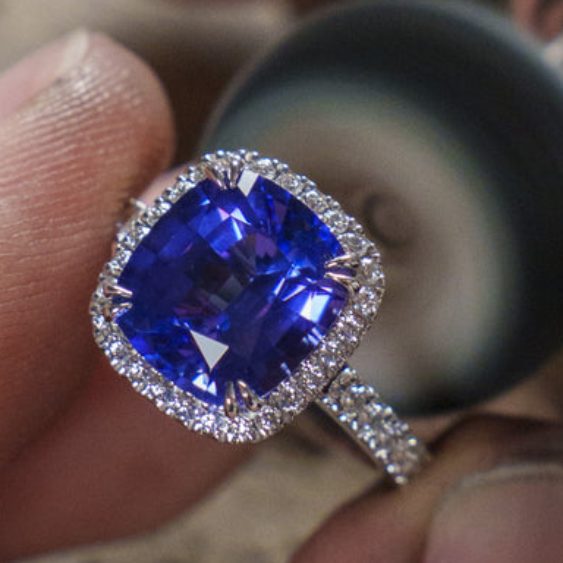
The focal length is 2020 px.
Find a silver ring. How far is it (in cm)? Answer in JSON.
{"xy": [249, 307], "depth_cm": 9.2}
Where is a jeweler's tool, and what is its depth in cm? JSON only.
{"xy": [446, 182], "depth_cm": 9.9}
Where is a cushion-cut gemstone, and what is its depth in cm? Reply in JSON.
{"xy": [232, 288], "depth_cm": 9.2}
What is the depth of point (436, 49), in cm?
9.9
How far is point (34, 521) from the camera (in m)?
0.106
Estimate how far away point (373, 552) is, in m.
0.098
